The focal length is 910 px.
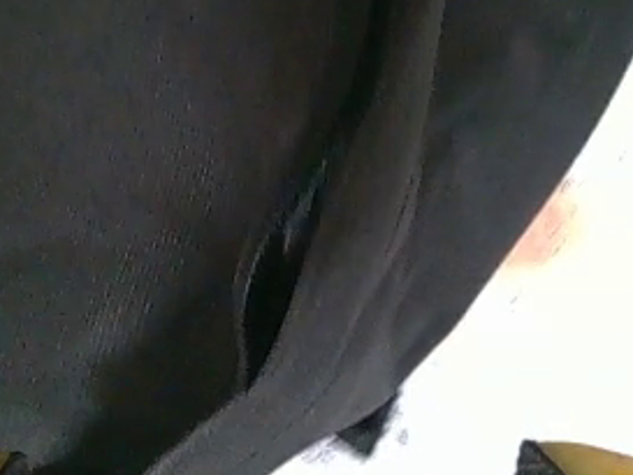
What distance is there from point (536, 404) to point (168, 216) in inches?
3.76

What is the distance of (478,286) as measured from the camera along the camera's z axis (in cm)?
19.3

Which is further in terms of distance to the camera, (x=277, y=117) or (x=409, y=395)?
(x=409, y=395)

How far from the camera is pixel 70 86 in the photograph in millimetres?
180

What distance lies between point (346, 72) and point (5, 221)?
8.0cm

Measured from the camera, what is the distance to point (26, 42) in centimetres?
17.9

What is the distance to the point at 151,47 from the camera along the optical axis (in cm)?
17.5

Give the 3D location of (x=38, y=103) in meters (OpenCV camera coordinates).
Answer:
(-0.057, -0.028, 0.182)

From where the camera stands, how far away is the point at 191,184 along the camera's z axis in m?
0.181

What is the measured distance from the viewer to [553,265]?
199 millimetres

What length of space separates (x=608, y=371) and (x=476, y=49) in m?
0.079

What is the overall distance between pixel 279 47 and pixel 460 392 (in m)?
0.101

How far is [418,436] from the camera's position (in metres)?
0.238

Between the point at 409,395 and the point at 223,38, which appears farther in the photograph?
the point at 409,395

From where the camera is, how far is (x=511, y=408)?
0.219 m

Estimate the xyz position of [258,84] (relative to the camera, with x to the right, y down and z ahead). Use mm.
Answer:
(-11, -29, 172)

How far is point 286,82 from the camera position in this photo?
0.171 meters

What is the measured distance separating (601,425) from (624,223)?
48mm

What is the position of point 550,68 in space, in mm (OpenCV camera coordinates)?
(44, -32, 170)

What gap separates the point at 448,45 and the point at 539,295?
0.217 ft
